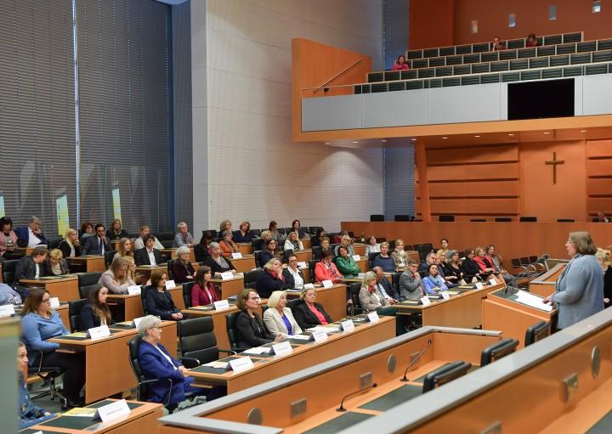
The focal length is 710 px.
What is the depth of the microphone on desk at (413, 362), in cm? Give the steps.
Edge pixels: (429, 339), (402, 381)
Real size ≈ 30.9 cm
Size in pixels = sqrt((429 - 402)^2 + (381 - 339)^2) = 50 px
Distance = focal length * real size / size in pixels = 710 * 30.9 / 50 = 438.8 cm
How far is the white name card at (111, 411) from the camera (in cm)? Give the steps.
Edge pixels: (97, 417), (128, 406)
Real size ≈ 18.1 cm
Size in pixels = sqrt((128 - 97)^2 + (417 - 406)^2) = 33 px
Distance = focal length * real size / size in pixels = 710 * 18.1 / 33 = 389.4 cm
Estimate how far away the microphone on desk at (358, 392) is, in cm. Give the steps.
Edge pixels: (337, 411), (373, 382)
Real size ≈ 24.3 cm
Size in pixels = sqrt((373 - 337)^2 + (411 - 382)^2) = 46 px
Distance = focal length * real size / size in pixels = 710 * 24.3 / 46 = 375.1 cm
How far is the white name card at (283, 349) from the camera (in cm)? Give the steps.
Edge pixels: (273, 350), (291, 345)
Real size ≈ 14.5 cm
Size in pixels = sqrt((291 - 273)^2 + (350 - 345)^2) = 19 px
Distance = focal length * real size / size in pixels = 710 * 14.5 / 19 = 541.8 cm
